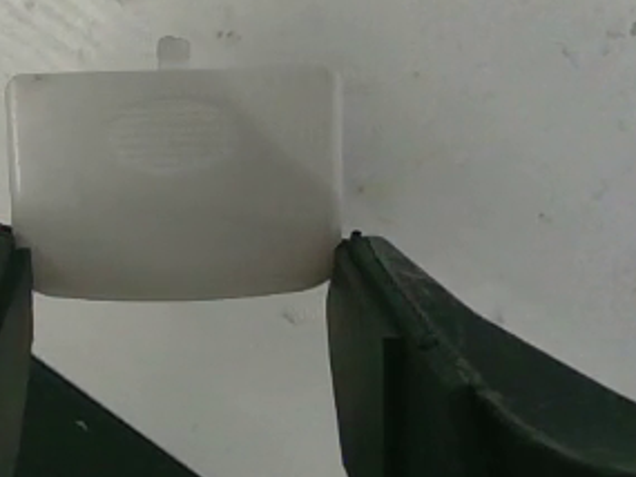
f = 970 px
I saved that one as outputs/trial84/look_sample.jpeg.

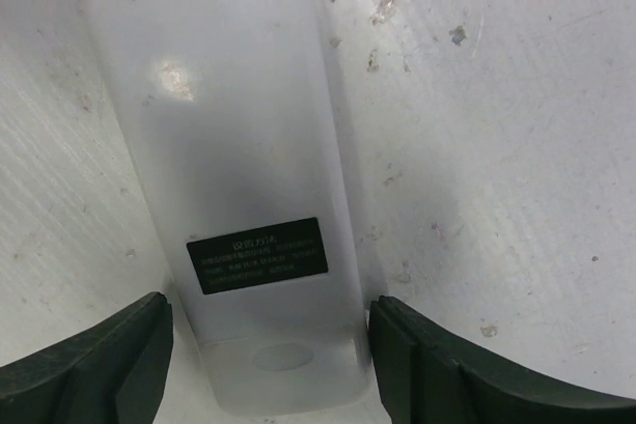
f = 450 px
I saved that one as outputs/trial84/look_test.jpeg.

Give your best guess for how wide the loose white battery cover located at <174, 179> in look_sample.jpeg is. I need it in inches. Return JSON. {"estimate_in": 1.9}
